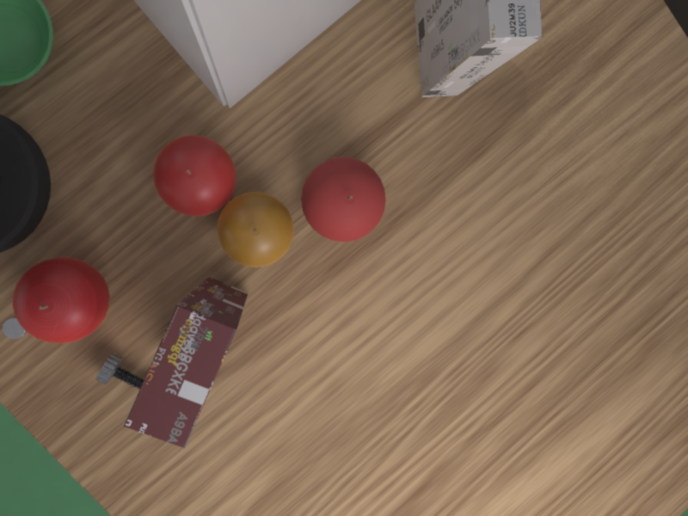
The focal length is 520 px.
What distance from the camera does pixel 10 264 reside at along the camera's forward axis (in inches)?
19.27

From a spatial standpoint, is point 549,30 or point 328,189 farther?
point 549,30

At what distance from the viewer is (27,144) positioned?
0.456 m

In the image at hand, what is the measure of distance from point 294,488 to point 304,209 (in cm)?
29.0

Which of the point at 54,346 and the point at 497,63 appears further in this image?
the point at 54,346

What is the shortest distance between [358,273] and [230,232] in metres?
0.144

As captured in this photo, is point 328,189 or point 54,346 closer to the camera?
point 328,189

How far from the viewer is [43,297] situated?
1.410 feet

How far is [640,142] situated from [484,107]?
181mm

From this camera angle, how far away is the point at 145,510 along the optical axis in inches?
20.54

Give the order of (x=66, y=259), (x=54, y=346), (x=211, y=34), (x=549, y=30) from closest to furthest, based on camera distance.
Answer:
(x=211, y=34), (x=66, y=259), (x=54, y=346), (x=549, y=30)

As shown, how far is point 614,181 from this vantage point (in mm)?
569

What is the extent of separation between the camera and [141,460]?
0.518 metres

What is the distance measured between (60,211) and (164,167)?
0.128 meters

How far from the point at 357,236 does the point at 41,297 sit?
270 mm

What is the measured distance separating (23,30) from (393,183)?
0.370 metres

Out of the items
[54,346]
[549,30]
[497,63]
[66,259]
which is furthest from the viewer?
[549,30]

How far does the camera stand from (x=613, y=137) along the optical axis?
56.6 centimetres

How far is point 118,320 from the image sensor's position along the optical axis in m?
0.506

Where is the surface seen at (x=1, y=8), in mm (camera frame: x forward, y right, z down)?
(469, -307, -224)

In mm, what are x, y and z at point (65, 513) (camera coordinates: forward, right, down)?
(1312, -697, 641)

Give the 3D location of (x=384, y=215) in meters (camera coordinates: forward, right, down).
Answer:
(0.536, 0.042, -0.044)

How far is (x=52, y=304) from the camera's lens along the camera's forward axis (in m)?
0.431
